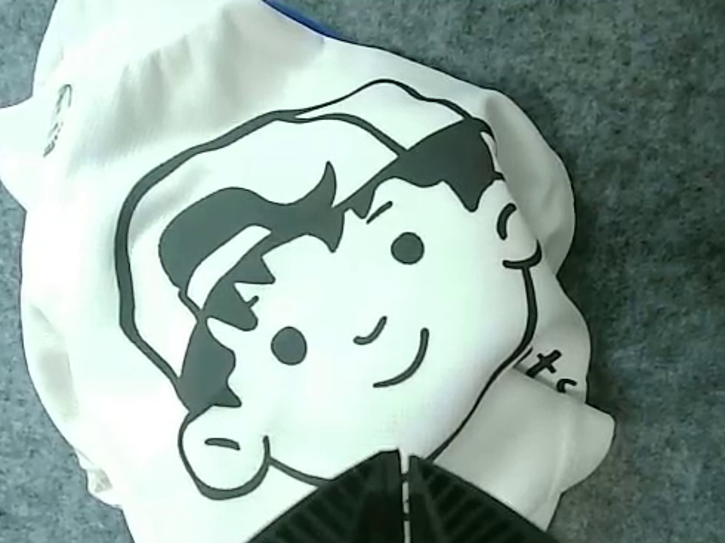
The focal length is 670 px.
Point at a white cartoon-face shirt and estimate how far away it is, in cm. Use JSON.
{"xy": [298, 240], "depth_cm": 19.7}
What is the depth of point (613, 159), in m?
0.23
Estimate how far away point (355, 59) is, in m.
0.23
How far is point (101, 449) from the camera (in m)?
0.21
